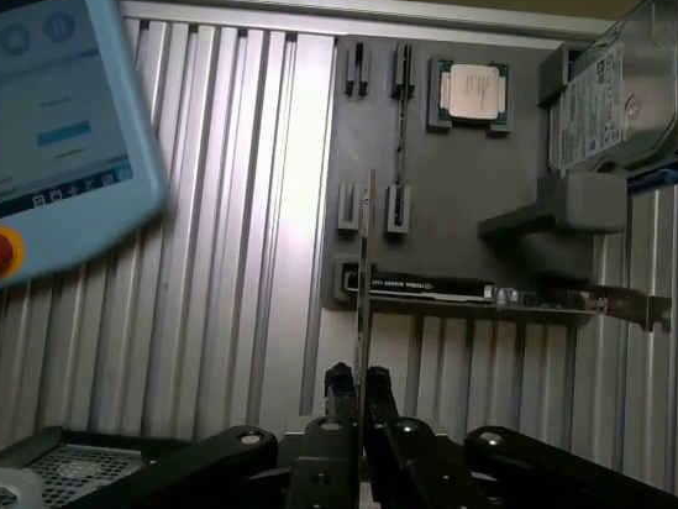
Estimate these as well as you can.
Camera distance of the point at (301, 185) (centimetres)?
=> 37.7 cm
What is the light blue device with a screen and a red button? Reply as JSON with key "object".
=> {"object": "teach pendant"}
Who's closer to the camera, the teach pendant at (24, 126) or the hard drive at (627, 79)?
=> the hard drive
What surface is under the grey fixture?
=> a ridged, silvery metal surface
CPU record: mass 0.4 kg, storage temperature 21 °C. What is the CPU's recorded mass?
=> The CPU's recorded mass is 0.4 kg.
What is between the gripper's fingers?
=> a thin, flat board seen edge-on
How far apart, point to point, are the point at (343, 41) and the spot at (455, 188) (centimetres)?
=> 14.5 cm
